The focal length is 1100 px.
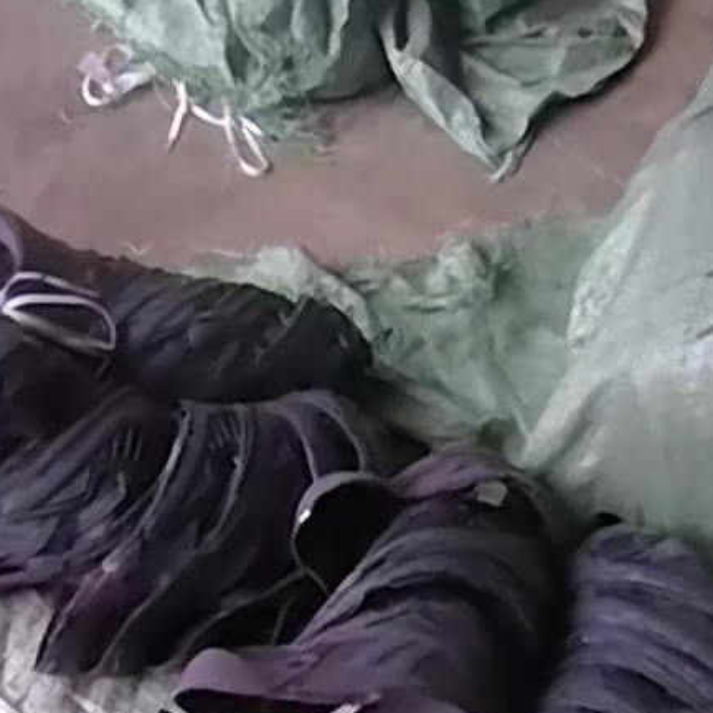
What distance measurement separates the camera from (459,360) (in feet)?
3.568

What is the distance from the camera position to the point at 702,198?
0.862 m

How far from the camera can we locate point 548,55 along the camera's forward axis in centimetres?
148.8

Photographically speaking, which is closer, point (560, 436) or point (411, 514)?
point (411, 514)

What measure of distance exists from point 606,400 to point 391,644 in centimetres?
27.8

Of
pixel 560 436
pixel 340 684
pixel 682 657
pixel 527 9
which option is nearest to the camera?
pixel 340 684

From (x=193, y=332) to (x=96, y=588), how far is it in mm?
231

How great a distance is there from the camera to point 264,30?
137.8 centimetres

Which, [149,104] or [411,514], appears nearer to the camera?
[411,514]

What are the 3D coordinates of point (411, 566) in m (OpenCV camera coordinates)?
(0.038, 0.144, 0.746)

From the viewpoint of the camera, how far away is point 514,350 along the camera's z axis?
3.630 ft

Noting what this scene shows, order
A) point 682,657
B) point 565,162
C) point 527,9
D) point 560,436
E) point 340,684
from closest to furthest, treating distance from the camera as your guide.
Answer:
point 340,684 → point 682,657 → point 560,436 → point 565,162 → point 527,9

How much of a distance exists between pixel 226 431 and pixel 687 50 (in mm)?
1026

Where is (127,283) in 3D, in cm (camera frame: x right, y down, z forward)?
(-19.4, -6.2, 93.8)

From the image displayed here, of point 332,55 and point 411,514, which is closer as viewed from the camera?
point 411,514

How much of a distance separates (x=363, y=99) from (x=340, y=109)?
0.039 m

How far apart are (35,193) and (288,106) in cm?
32.1

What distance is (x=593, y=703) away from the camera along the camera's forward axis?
70.9 centimetres

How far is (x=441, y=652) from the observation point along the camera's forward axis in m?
0.690

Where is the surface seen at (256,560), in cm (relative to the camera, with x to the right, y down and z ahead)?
(-7.4, 15.0, 80.2)

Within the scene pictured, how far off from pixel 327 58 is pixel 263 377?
596mm

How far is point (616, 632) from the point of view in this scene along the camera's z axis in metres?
0.753

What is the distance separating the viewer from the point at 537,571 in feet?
2.556
